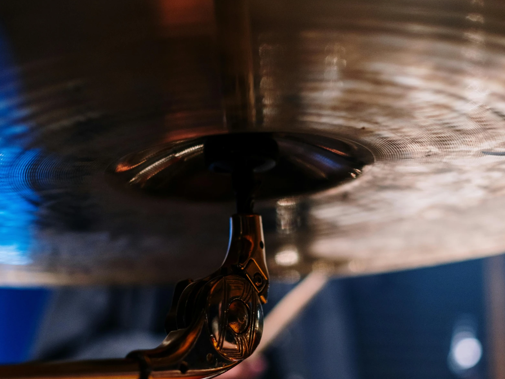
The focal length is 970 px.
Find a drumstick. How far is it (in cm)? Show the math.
Position in the image: (290, 307)
Opposite edges: (250, 356), (322, 271)
Span in pixels = √((322 − 250)² + (356 − 271)²) = 111 px
True span ≈ 20.0 cm
Depth = focal length × true span / span in pixels = 970 × 20.0 / 111 = 174.8 cm
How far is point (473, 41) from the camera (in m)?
0.686
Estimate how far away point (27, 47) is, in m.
0.678
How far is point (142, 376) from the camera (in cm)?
70.9
